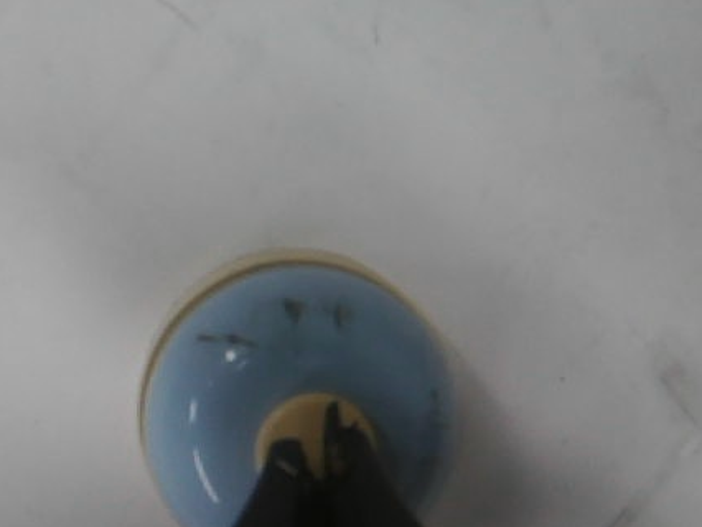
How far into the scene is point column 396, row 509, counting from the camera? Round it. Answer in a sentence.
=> Point column 396, row 509 appears at a camera distance of 4in.
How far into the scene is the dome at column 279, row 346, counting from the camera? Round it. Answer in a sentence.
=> The dome at column 279, row 346 appears at a camera distance of 6in.
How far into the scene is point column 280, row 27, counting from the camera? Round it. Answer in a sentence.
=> Point column 280, row 27 appears at a camera distance of 6in.
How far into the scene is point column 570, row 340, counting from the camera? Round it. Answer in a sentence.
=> Point column 570, row 340 appears at a camera distance of 7in.
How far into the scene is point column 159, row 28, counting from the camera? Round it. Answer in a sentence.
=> Point column 159, row 28 appears at a camera distance of 6in.
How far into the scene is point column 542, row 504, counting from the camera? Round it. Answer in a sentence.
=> Point column 542, row 504 appears at a camera distance of 7in.
